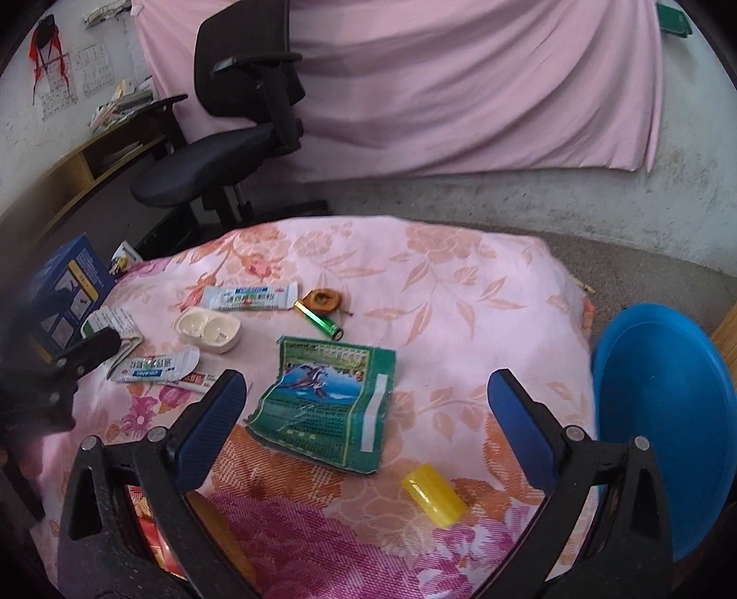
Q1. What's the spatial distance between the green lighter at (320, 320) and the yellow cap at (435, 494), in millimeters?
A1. 128 mm

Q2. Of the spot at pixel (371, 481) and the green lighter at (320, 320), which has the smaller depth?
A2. The spot at pixel (371, 481)

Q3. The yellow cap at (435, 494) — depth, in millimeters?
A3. 87 mm

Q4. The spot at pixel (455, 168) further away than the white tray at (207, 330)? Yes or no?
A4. Yes

